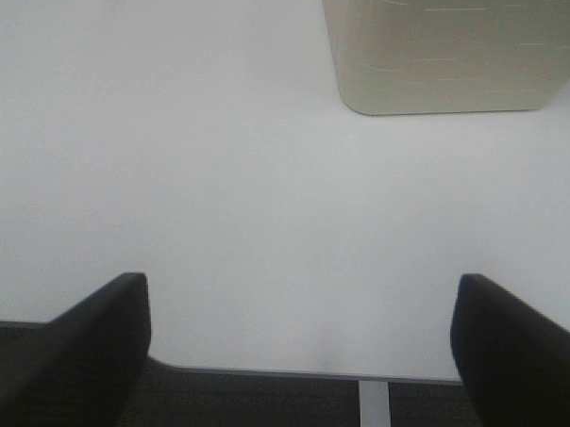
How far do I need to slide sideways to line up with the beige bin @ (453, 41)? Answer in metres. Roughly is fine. I'd say 0.12 m to the right.
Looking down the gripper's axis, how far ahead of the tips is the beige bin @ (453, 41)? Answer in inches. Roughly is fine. Looks like 11 in.
